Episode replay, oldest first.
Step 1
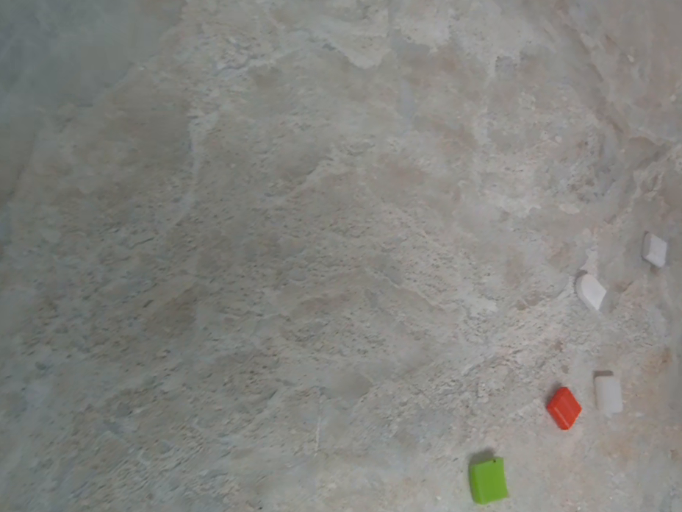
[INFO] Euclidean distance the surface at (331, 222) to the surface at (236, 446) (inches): 3.7
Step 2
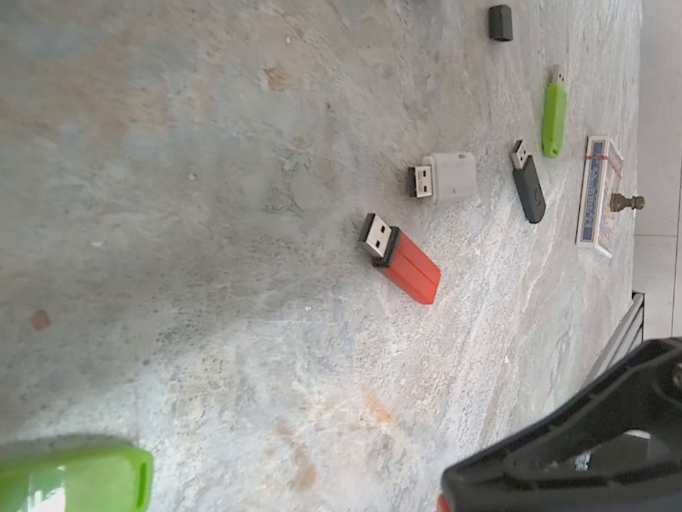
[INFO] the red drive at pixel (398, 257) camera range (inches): 7.6
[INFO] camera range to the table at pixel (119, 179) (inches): 5.0
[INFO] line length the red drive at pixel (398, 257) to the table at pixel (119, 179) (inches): 3.9
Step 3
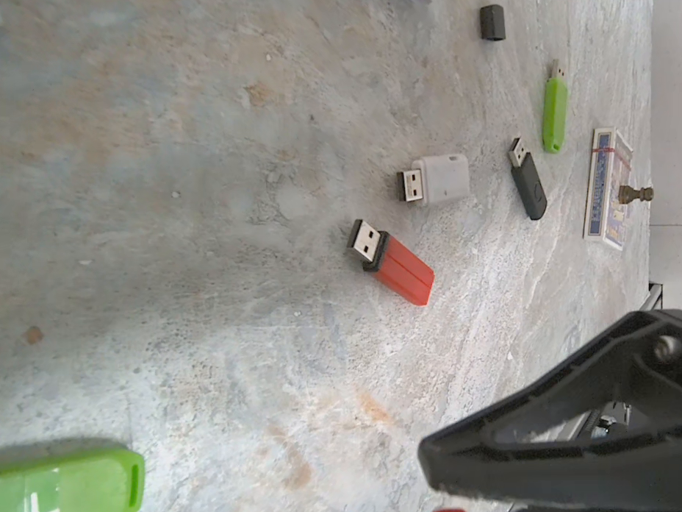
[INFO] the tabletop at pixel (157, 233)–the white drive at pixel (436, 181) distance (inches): 4.7
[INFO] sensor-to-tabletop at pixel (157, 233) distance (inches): 5.7
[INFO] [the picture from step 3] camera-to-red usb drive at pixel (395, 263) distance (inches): 7.9
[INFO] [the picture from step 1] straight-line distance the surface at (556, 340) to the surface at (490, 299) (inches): 1.9
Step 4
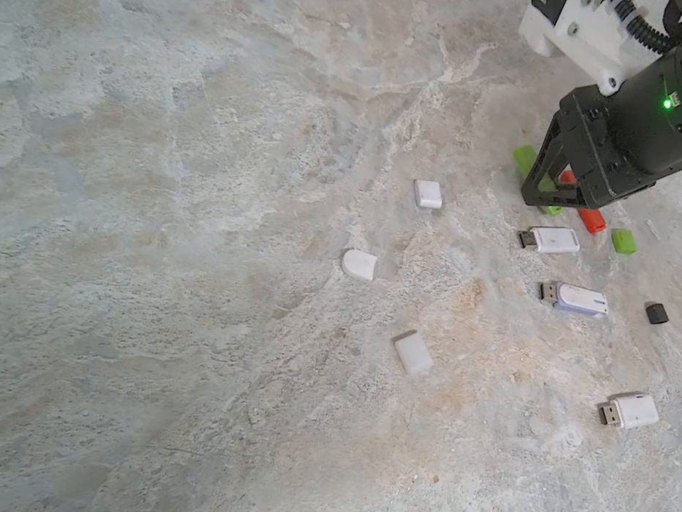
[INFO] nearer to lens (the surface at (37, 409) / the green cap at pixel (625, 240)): surface at (37, 409)
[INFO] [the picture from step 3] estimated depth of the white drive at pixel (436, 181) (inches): 8.7
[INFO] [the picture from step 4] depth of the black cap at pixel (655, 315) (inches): 13.5
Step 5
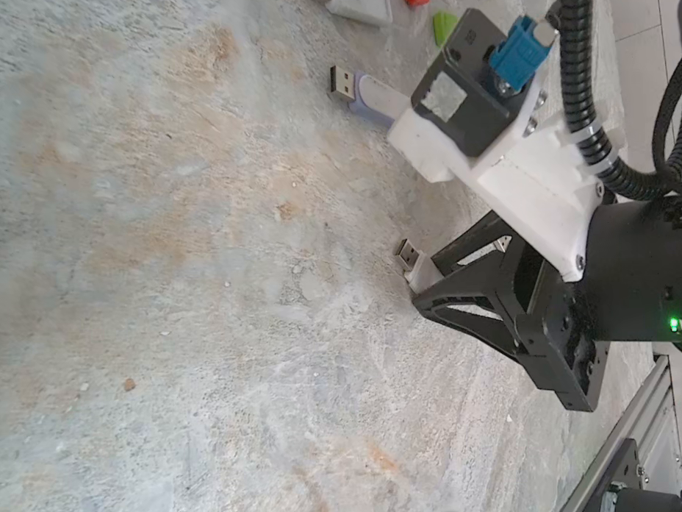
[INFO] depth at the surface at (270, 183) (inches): 8.5
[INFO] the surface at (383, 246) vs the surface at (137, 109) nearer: surface at (137, 109)
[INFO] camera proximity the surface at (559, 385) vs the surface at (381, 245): surface at (559, 385)
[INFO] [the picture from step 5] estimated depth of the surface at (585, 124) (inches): 6.5
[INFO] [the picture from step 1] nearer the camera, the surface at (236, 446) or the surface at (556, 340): surface at (236, 446)
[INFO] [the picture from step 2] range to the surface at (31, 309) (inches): 4.6
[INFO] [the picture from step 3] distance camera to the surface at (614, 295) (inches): 17.7
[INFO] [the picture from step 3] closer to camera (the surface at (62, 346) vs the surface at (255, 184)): surface at (62, 346)
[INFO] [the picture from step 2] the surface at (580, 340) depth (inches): 16.0
